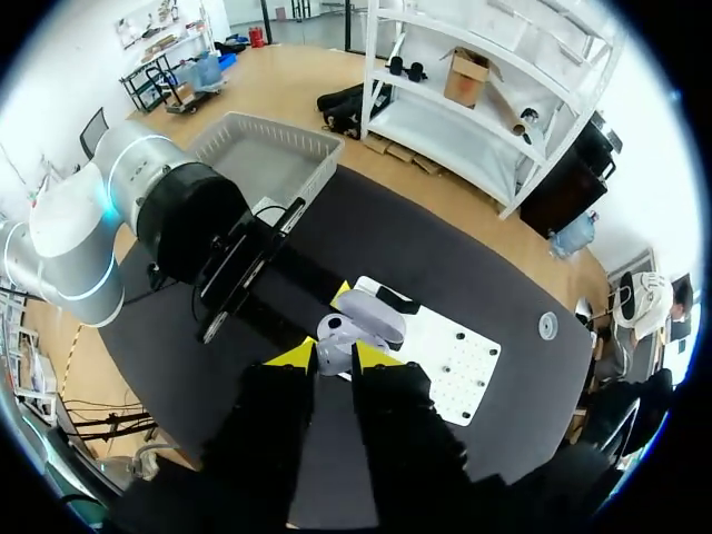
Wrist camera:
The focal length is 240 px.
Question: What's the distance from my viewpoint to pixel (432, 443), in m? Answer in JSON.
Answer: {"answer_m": 0.044}

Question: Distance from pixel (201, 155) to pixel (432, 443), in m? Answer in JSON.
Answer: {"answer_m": 0.618}

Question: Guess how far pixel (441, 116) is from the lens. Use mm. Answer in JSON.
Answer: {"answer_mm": 1477}

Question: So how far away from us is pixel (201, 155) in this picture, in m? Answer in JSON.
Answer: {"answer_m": 0.450}

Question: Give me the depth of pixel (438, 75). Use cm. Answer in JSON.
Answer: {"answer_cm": 103.7}

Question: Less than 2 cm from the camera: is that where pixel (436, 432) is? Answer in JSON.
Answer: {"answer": false}

